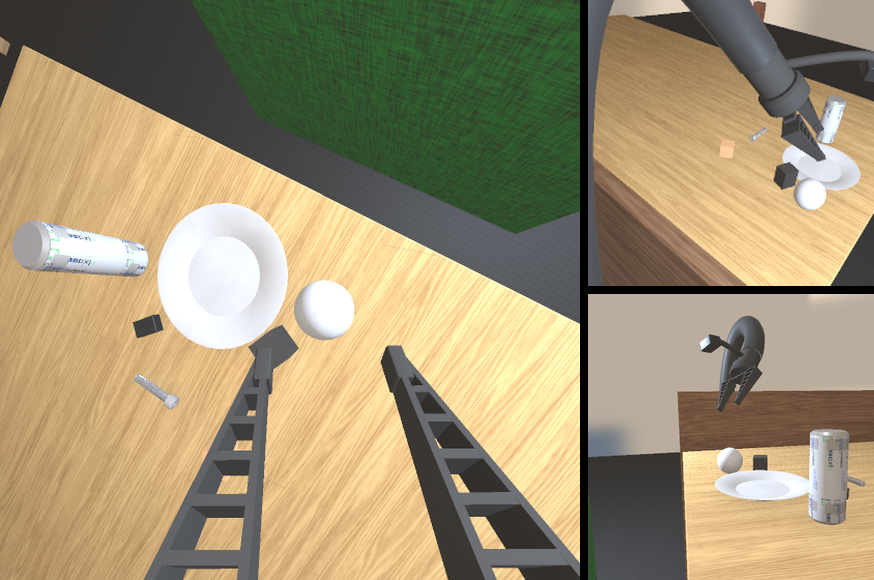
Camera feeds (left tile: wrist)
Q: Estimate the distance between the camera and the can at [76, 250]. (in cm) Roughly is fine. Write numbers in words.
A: Twenty-eight centimetres.
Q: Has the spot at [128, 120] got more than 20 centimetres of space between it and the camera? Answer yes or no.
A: Yes.
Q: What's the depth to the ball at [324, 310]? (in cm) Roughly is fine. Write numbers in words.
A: Twenty-five centimetres.
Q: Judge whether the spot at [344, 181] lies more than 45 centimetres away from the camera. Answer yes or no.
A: Yes.
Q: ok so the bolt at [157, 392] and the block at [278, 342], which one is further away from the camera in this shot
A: The bolt.
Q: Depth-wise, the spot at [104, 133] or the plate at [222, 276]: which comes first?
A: The plate at [222, 276].
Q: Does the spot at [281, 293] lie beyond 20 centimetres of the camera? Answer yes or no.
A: Yes.
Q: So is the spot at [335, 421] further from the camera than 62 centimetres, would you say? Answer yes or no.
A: No.
